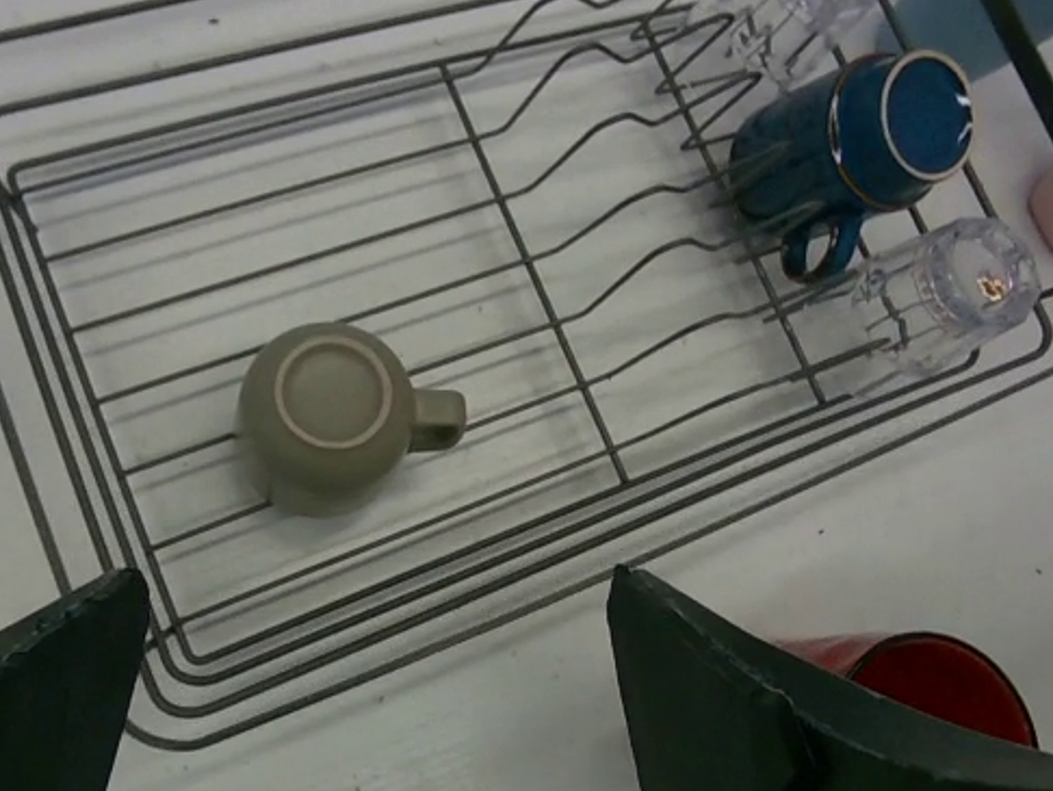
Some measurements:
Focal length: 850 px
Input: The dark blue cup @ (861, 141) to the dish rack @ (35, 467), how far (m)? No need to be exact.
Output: 0.35 meters
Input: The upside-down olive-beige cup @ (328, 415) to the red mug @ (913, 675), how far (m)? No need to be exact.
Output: 0.25 meters
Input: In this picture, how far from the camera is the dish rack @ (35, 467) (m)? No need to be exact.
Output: 0.33 meters
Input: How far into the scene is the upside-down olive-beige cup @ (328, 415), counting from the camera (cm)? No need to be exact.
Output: 29 centimeters
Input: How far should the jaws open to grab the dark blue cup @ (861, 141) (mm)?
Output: 67 millimeters
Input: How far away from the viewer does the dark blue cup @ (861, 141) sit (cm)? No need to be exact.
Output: 33 centimeters
